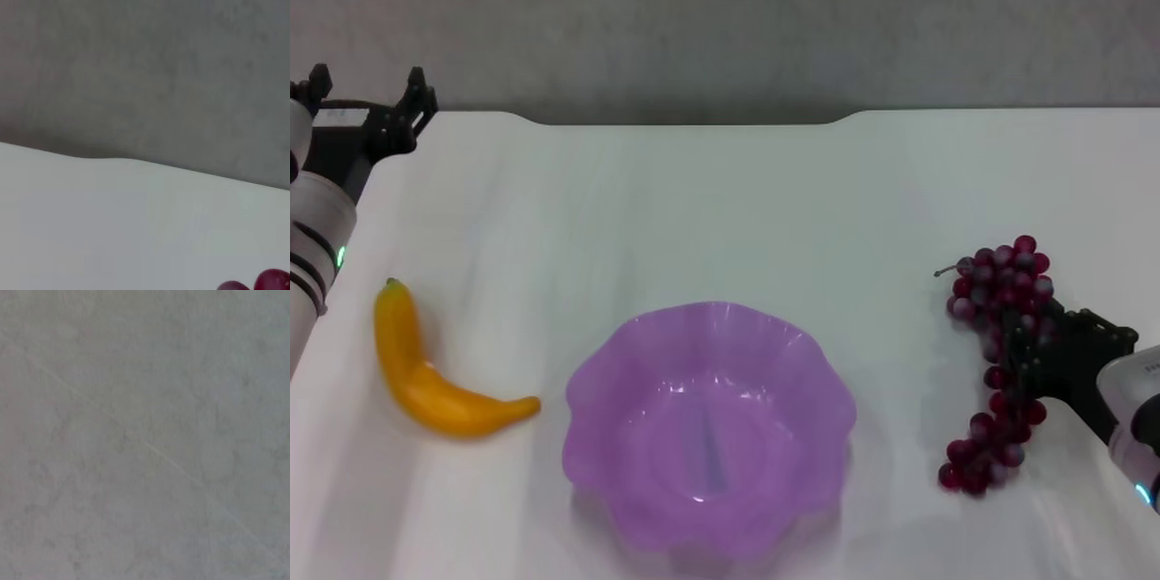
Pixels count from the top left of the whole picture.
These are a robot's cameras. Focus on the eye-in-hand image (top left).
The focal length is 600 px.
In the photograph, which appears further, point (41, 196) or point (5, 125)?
point (5, 125)

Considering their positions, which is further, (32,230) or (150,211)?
(150,211)

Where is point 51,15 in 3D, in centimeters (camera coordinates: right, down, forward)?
(-8.3, -11.6, 53.2)

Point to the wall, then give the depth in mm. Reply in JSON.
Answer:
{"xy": [85, 1], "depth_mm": 524}

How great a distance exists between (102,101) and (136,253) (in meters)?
0.174

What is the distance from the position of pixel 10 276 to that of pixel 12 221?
0.068 metres

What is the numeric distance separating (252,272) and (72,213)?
0.137 meters

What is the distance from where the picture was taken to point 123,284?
392 millimetres

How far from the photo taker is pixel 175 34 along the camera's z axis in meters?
0.524

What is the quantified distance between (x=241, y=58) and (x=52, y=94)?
6.85 inches

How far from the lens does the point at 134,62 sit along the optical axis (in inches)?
21.14

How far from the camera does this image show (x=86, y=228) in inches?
17.64

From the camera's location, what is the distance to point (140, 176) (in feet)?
1.778

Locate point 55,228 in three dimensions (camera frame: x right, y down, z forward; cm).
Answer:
(-6.5, 6.1, 44.0)

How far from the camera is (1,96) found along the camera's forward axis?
1.860ft

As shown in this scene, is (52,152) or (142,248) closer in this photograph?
(142,248)

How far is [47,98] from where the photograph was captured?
1.840ft

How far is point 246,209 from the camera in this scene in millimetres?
519
